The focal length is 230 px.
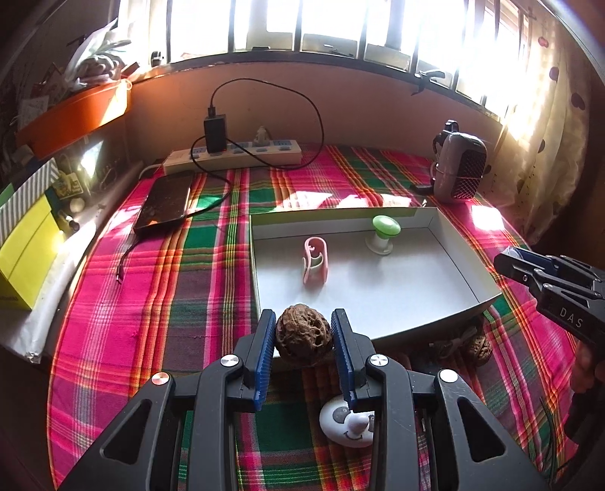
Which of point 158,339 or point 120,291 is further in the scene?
point 120,291

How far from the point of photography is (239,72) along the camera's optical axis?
35.5cm

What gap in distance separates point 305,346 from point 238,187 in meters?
0.29

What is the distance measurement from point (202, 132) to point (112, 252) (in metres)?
0.34

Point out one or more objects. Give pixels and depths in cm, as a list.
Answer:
- shallow white box (446, 325): 17.2 cm
- dark phone (165, 204): 27.5 cm
- brown walnut (303, 334): 10.1 cm

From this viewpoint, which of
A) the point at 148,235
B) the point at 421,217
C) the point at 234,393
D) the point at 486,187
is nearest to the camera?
the point at 234,393

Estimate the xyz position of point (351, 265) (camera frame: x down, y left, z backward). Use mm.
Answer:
(9, -50, -236)

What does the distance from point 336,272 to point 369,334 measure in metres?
0.07

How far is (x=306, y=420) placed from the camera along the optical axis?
13.4 cm

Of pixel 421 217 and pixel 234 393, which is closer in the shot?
pixel 234 393

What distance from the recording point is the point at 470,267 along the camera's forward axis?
0.726ft

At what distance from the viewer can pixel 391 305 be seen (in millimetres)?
205

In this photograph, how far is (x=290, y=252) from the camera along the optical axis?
24.2cm

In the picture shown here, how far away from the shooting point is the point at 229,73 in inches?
13.84

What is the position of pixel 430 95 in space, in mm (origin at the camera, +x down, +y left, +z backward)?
(-403, -319, -414)

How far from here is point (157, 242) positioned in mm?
239

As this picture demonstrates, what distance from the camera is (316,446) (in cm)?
12.1

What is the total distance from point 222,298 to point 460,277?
0.27 metres
